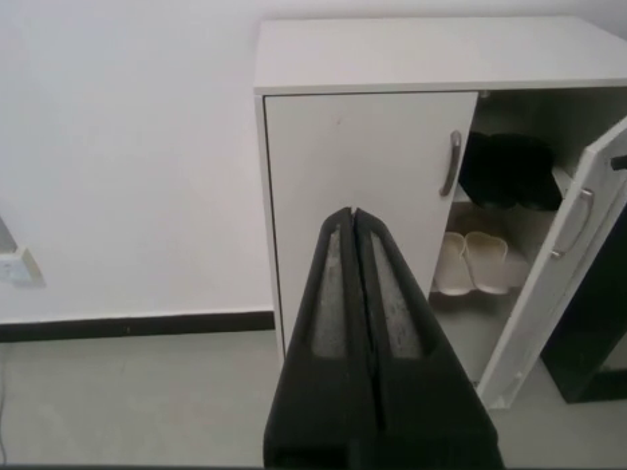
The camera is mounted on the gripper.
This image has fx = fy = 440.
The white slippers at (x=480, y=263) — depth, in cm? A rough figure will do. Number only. 90
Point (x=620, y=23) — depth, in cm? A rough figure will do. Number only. 78
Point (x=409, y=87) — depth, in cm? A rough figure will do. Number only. 52
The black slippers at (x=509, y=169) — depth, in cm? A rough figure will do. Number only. 76
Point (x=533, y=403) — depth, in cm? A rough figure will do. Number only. 109
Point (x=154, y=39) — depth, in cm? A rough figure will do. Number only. 74
